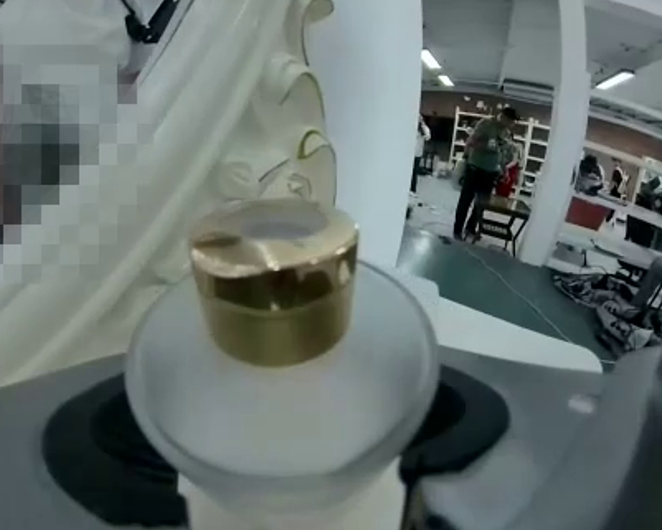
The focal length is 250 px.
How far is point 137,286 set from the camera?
0.103 m

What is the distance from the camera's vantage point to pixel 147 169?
89mm

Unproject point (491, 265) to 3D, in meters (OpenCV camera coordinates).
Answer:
(1.628, 0.038, 2.451)

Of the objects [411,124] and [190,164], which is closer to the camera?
[190,164]

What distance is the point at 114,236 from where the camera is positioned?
8.6cm

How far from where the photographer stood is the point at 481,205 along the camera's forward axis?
2.894 m

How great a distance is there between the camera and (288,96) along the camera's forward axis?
15.2cm

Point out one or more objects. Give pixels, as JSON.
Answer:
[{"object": "small bottle", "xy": [278, 377]}, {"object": "gold cap", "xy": [274, 283]}]

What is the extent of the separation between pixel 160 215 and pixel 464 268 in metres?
2.618

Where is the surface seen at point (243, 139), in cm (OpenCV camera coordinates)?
(-5.2, -7.8, 13.4)

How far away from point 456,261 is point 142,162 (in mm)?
2709

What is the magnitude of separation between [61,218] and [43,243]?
0.015 metres

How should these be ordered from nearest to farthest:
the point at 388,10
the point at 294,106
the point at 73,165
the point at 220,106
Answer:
the point at 73,165 → the point at 220,106 → the point at 294,106 → the point at 388,10

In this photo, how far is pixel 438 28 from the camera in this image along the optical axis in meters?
2.380

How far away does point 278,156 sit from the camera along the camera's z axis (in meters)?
0.168

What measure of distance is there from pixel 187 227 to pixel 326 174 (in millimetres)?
151

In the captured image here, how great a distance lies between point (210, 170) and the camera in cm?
11.8

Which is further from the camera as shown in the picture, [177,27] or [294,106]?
[294,106]
